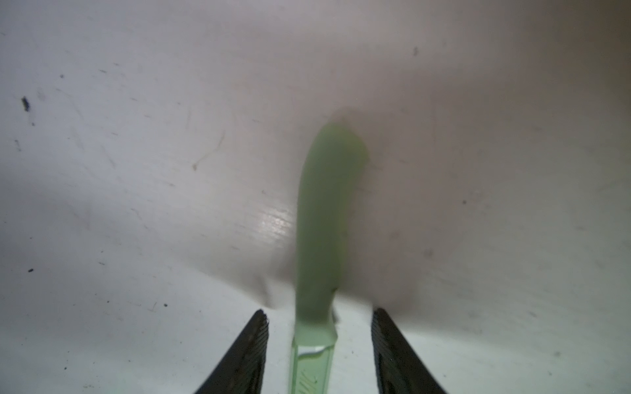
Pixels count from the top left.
Range to the spot at pixel (275, 14)? Answer in cm. Roughly is fine. Write numbers in words. Six centimetres
what is distance of the spot at pixel (549, 130) to the camera
Answer in cm. Roughly is fine. Write numbers in words. Six centimetres
What depth does the camera see the spot at pixel (199, 323) at? Answer in cm. Roughly is fine. Write numbers in words. Eleven centimetres
What is the range offset of the spot at pixel (321, 339) behind the spot at pixel (190, 27)? Answer in cm. Roughly is fine. Write numbers in words. Three centimetres
